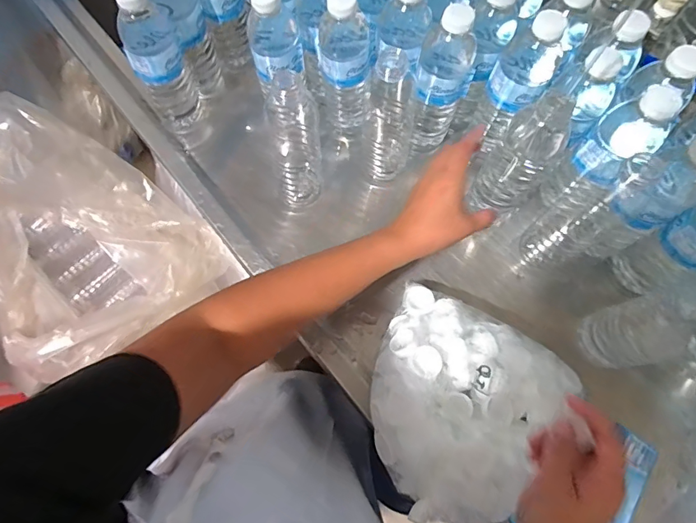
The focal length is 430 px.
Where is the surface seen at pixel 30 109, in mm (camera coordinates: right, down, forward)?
(-586, -280, 757)

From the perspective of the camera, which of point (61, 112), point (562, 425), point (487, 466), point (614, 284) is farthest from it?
point (61, 112)

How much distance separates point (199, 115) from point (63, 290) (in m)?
0.59

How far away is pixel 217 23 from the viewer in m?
0.56

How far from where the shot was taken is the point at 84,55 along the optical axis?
2.410ft

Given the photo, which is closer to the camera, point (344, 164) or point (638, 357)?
point (638, 357)

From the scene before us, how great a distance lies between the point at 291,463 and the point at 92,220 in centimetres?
75.3

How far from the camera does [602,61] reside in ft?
1.35

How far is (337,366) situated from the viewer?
51.2 cm

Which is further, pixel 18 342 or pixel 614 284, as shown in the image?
pixel 18 342

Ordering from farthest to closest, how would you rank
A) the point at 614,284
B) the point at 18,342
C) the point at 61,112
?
the point at 61,112 → the point at 18,342 → the point at 614,284

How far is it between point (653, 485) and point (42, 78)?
1.60m

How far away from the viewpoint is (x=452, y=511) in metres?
0.41

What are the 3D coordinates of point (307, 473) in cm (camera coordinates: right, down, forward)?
(-3.6, 18.2, 38.2)

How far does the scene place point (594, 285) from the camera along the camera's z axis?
1.929 ft

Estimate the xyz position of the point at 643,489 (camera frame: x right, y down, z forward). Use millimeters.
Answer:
(308, 238, 483)

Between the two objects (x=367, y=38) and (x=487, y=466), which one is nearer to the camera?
(x=487, y=466)

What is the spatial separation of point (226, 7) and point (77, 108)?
3.516ft

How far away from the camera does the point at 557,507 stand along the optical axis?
1.081 ft

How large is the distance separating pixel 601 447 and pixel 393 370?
0.612 feet

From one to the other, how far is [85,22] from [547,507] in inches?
35.97

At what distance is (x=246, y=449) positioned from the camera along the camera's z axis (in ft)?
1.18

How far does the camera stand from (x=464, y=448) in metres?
0.42
